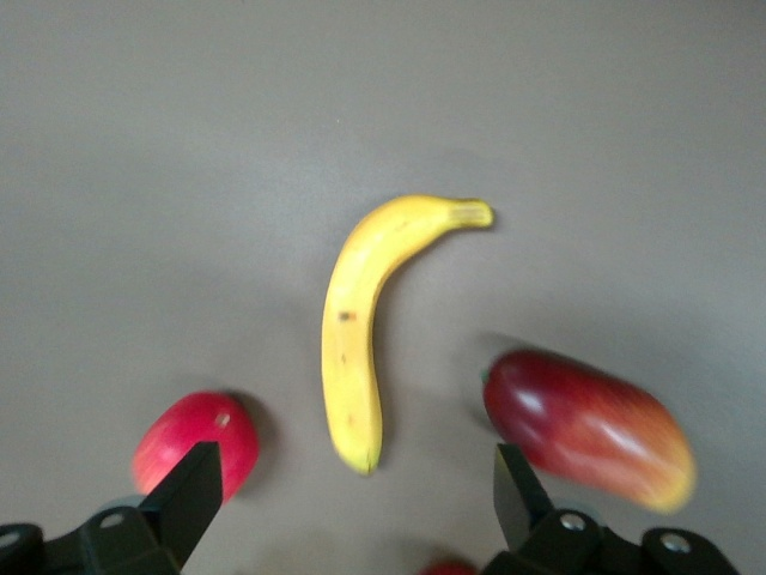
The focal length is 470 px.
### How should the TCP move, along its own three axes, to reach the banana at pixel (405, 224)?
right 2.1 cm, up 9.3 cm and forward 13.1 cm

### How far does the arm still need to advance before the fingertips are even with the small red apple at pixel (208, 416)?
approx. 13.5 cm

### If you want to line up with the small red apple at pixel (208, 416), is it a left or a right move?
left

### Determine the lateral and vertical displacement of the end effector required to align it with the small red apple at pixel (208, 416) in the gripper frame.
left 10.6 cm and down 3.1 cm

